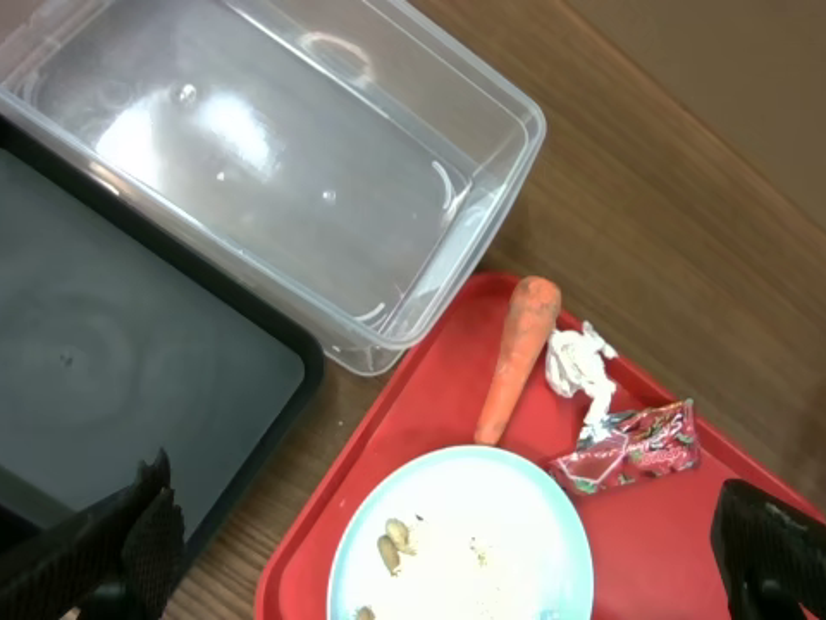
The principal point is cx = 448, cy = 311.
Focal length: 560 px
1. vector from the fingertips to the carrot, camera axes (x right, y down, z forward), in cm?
(6.3, -4.3, 29.7)
